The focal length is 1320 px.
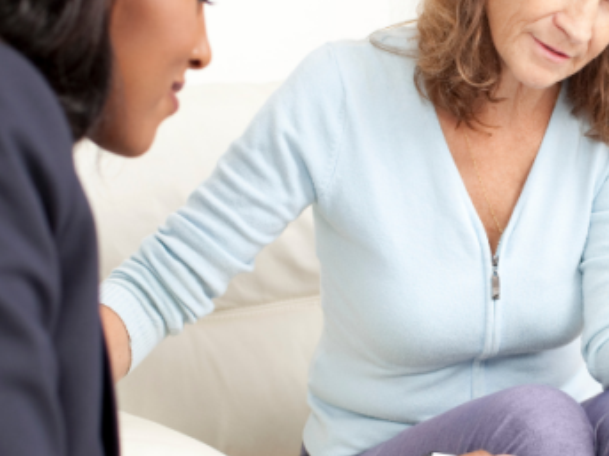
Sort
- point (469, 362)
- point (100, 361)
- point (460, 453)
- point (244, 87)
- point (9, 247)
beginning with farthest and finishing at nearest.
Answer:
1. point (244, 87)
2. point (469, 362)
3. point (460, 453)
4. point (100, 361)
5. point (9, 247)

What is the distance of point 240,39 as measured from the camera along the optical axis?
2.34 m

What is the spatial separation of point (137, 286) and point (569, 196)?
498 mm

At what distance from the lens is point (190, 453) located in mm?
1276

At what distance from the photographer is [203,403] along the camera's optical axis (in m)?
1.73

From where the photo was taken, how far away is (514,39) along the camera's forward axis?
4.75 ft

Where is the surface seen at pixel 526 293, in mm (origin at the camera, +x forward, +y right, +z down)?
(1467, 247, 74)

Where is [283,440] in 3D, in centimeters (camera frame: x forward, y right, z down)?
(178, -3, 28)

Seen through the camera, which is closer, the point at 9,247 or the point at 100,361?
the point at 9,247

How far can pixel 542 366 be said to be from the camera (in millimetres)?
1519

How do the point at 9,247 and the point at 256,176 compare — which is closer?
the point at 9,247

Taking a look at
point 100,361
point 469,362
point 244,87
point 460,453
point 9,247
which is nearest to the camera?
point 9,247

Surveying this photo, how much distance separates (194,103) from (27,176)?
124 cm

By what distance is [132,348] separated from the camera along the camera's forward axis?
136 cm

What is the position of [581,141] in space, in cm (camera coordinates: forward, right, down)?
(154, 33, -10)

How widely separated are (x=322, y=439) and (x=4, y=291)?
3.07 ft

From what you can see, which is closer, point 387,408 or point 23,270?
point 23,270

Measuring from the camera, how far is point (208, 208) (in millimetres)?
1439

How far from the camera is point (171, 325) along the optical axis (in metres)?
1.41

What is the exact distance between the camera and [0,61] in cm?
63

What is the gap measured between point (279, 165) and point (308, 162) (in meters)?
0.03

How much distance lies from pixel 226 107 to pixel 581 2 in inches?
23.9

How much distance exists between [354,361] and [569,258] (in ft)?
0.89
